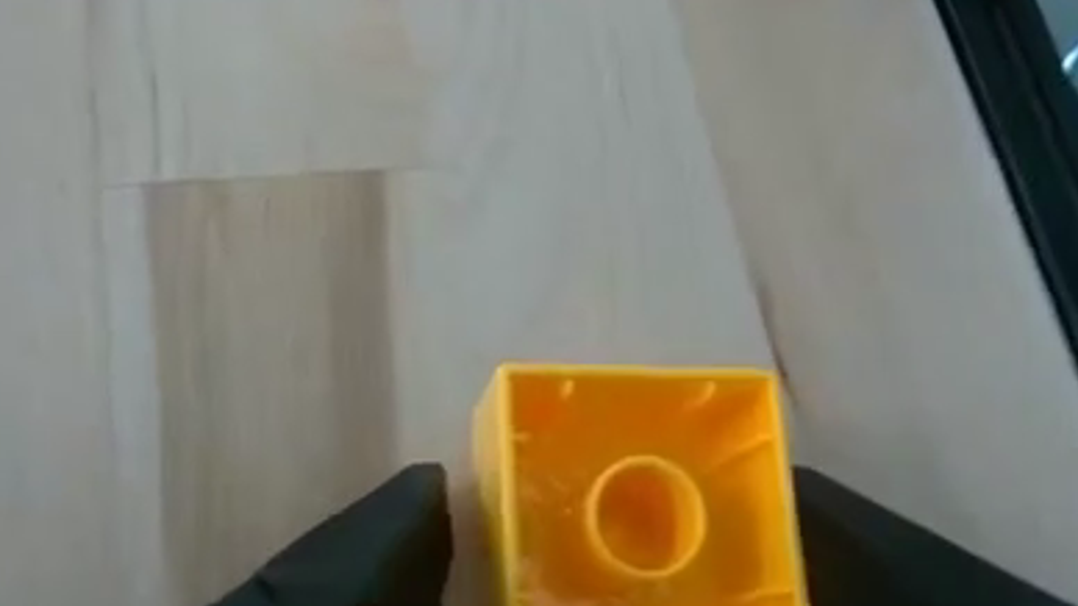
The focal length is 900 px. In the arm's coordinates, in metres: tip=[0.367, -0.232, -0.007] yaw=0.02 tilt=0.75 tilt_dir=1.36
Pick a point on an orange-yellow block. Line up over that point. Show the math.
Orange-yellow block: at (629, 454)
Where the gripper would land: (622, 513)
Error right in the picture ≈ -0.003 m
Error up in the picture ≈ 0.004 m
Picture right, in the arm's axes = (cos(yaw), sin(yaw)) = (cos(0.02), sin(0.02)) = (1.000, 0.020)
Picture up, in the arm's axes = (-sin(yaw), cos(yaw)) = (-0.020, 1.000)
Move = error right · picture right + error up · picture up = -0.003 · (1.000, 0.020) + 0.004 · (-0.020, 1.000) = (-0.003, 0.004) m
Goal = tip + move = (0.367, -0.232) + (-0.003, 0.004) = (0.364, -0.228) m
Length of the move = √((-0.003)² + 0.004²) = 0.005 m
Lined up before the move (within 0.02 m)? 0.005 < 0.02, so yes
